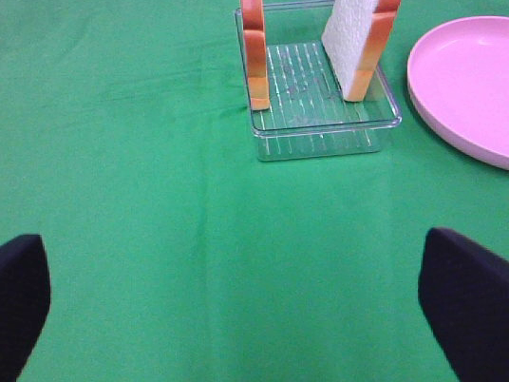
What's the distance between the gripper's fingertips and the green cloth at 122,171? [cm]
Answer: 34.5
